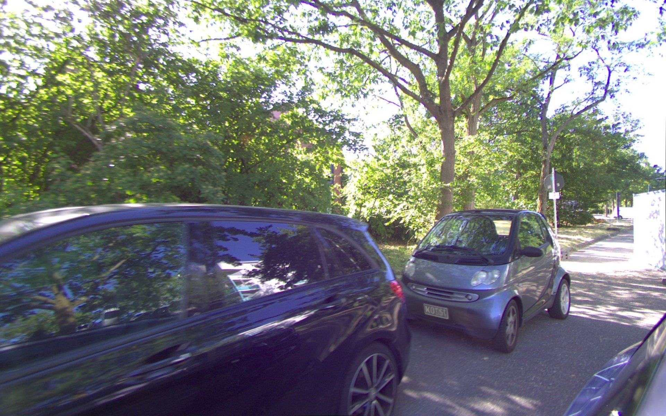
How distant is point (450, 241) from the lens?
466 cm

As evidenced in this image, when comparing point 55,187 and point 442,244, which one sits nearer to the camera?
point 55,187

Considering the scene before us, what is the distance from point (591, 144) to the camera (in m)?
24.5

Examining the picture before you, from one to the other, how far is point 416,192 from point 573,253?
6829mm

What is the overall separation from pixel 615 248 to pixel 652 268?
5.84 m

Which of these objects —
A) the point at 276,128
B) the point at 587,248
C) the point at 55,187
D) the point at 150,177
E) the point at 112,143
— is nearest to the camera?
the point at 55,187

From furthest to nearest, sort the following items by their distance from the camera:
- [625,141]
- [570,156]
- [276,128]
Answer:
[625,141] → [570,156] → [276,128]

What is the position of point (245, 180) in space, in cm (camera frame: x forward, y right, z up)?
(721, -173, 47)

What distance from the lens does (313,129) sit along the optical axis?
6665 millimetres

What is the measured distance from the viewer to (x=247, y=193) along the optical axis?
6.98 metres

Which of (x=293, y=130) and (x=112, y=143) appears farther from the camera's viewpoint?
(x=293, y=130)

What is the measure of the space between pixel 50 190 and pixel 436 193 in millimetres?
10145

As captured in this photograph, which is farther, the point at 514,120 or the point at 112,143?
the point at 514,120

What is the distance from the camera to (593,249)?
43.5 feet

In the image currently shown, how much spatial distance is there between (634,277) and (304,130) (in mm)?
7991

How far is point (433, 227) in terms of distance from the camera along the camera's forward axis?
5004 millimetres

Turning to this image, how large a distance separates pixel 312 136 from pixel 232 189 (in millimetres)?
1888

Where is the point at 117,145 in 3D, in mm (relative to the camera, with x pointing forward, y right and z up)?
(4029, -2472, 658)

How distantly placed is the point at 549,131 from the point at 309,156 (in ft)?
54.6

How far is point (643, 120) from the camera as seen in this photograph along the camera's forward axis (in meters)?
30.0

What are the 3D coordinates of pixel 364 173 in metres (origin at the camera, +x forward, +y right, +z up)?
(8.65, 0.90, 0.74)

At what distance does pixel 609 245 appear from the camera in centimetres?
1472

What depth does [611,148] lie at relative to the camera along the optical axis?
26.7 m
